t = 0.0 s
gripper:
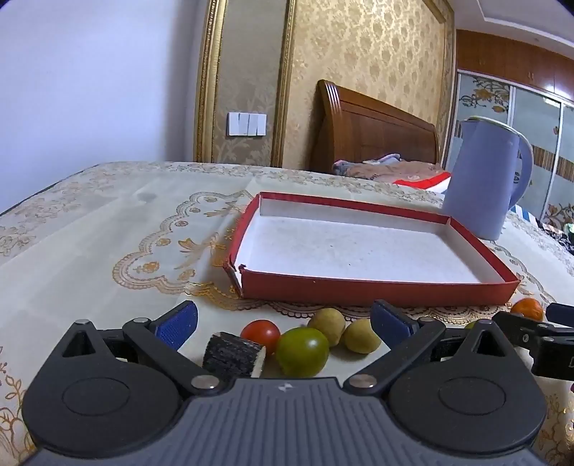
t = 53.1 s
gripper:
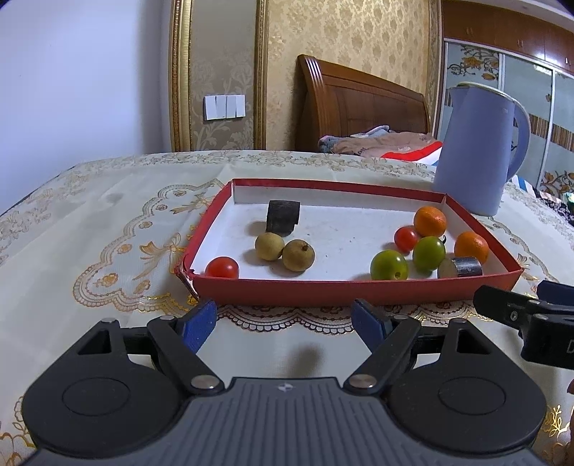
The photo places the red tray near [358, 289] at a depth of 180 mm.
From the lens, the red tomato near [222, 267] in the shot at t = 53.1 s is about 202 mm away.
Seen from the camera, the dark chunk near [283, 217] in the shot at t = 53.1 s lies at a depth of 275 mm.
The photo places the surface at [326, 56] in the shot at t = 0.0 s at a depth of 1126 mm.
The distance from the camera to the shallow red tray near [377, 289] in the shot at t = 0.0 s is 208 mm.
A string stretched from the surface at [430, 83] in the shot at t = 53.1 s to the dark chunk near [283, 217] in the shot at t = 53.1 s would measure 2971 mm.
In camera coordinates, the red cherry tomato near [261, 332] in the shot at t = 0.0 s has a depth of 162 mm.
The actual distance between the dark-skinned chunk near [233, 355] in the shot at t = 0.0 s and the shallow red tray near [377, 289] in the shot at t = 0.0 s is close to 129 mm.
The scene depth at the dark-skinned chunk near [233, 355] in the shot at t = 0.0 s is 133 mm.
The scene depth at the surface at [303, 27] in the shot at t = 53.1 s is 998 mm.
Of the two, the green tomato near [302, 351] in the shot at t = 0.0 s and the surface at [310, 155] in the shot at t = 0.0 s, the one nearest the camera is the green tomato near [302, 351] in the shot at t = 0.0 s.
